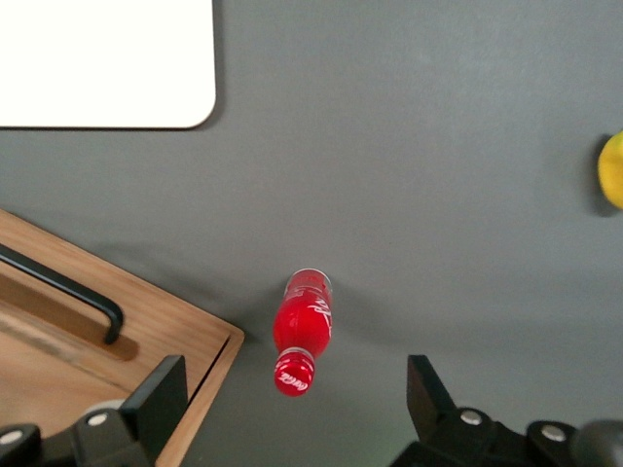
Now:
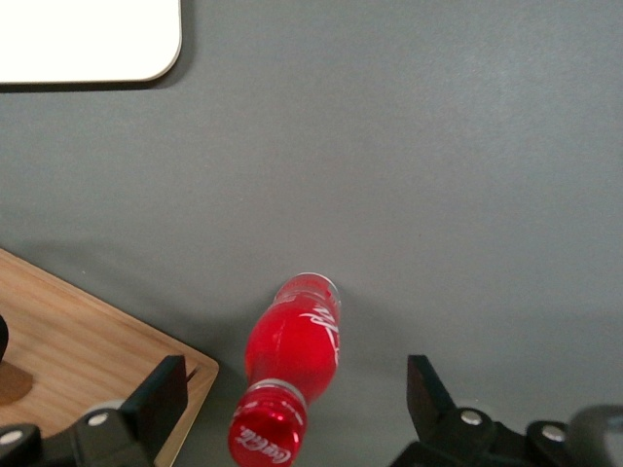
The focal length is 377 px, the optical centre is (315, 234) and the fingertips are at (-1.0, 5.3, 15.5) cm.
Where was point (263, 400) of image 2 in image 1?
[292, 358]
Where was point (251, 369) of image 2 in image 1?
[280, 341]
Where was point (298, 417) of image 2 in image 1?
[310, 367]
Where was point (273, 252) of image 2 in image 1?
[283, 253]
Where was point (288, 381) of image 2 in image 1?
[303, 348]
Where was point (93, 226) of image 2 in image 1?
[149, 232]
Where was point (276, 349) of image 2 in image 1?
[295, 330]
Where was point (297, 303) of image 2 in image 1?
[304, 297]
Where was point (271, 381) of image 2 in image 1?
[294, 348]
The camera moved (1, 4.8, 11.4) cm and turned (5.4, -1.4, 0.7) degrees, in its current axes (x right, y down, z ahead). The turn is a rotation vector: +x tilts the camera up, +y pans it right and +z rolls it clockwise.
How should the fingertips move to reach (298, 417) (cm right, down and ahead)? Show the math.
Same point in image 1: (310, 367)
Lens distortion: small
Without the rotation = (310, 367) rotated by (-5.4, 1.4, -0.7) degrees = (321, 408)
Shift in x = 321 - 298 = 23 px
Pixels from centre = 321 - 315 = 6 px
Depth = (focal length · move right - pixels from centre · move ahead) / shift = (377 · 1 - 6 · 11.4) / 23 = (377 - 68.4) / 23 = 308.6 / 23 = 13.4 cm
Right of the camera = (x - centre x) · depth / focal length = (298 - 315) · 13.4 / 377 = -0.6 cm
Down from the camera = (y - centre y) · depth / focal length = (417 - 234) · 13.4 / 377 = 6.5 cm
Offset = (right, down, depth) - fingertips = (-0.6, 6.5, 13.4) - (-1.0, 5.3, 15.5) = (0.4, 1.2, -2.1) cm
Between the fingers? maybe
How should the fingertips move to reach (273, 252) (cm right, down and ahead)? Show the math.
Same point in image 1: (283, 253)
Lens distortion: small
Without the rotation = (283, 253) rotated by (-5.4, 1.4, -0.7) degrees = (292, 289)
Shift in y = 289 - 252 = 37 px
Pixels from centre = 289 - 234 = 55 px
Depth = (focal length · move down - pixels from centre · move ahead) / shift = (377 · 4.8 - 55 · 11.4) / 37 = (1809.6 - 627) / 37 = 1182.6 / 37 = 32.0 cm
Right of the camera = (x - centre x) · depth / focal length = (273 - 315) · 32.0 / 377 = -3.6 cm
Down from the camera = (y - centre y) · depth / focal length = (252 - 234) · 32.0 / 377 = 1.5 cm
Offset = (right, down, depth) - fingertips = (-3.6, 1.5, 32.0) - (-1.0, 5.3, 15.5) = (-2.6, -3.8, 16.5) cm
Between the fingers? no
